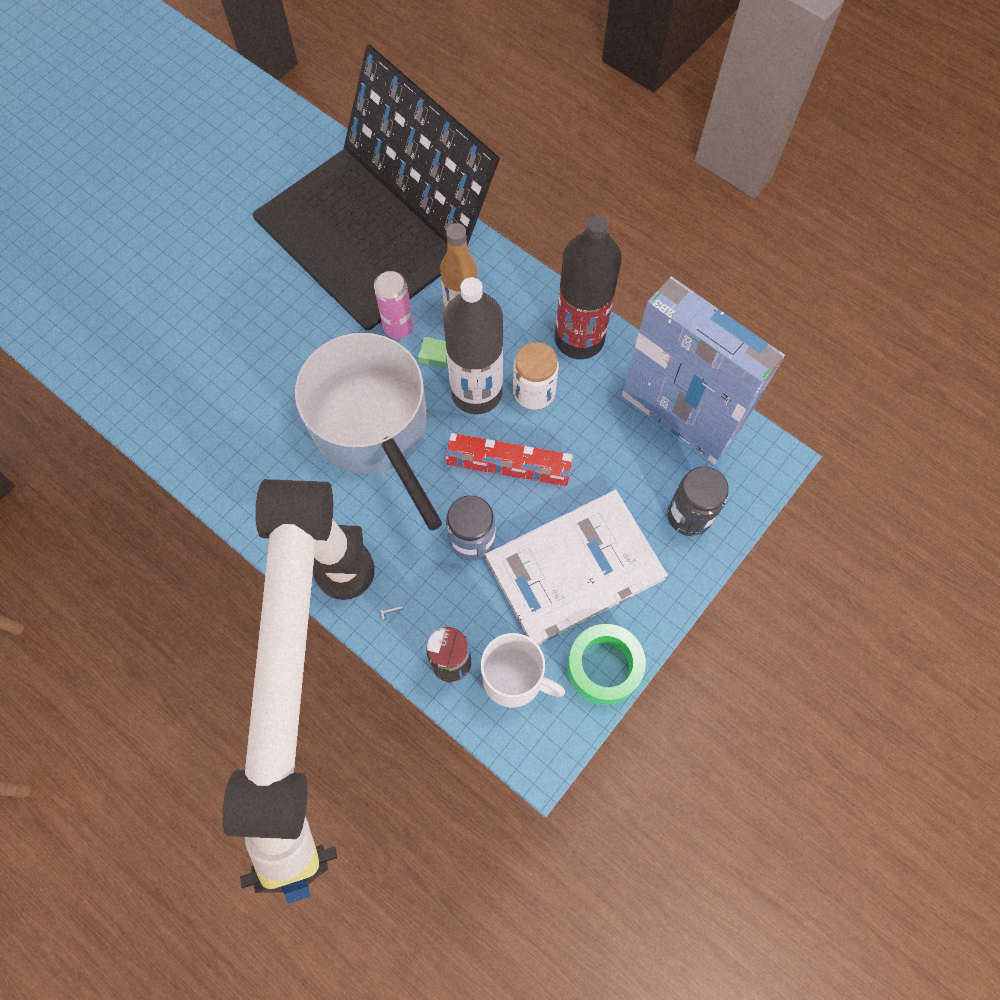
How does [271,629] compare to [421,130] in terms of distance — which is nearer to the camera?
[271,629]

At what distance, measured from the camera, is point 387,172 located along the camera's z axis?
1.667 metres

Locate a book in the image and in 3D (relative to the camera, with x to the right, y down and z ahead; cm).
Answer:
[575, 567], at (11.7, 10.5, 141.8)

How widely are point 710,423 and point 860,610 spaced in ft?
3.401

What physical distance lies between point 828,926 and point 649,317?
143.5cm

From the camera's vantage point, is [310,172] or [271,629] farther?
[310,172]

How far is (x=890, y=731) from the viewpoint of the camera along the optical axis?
2.106m

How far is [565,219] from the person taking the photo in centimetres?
260.8

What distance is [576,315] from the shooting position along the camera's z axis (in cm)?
145.0

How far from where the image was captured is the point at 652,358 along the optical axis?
1.387 m

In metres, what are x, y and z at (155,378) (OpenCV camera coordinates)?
(-0.589, -0.208, 1.561)

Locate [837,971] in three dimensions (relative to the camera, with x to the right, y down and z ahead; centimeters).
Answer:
(71.4, 99.7, 193.2)

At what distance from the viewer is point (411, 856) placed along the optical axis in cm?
201.1

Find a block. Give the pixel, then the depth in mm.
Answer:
[433, 352], 1555 mm

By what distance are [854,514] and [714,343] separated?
1222mm

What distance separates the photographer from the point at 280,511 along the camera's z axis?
3.472ft

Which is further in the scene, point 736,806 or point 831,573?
point 831,573

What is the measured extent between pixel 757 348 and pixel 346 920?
1.488m

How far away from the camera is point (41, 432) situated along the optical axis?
2372mm
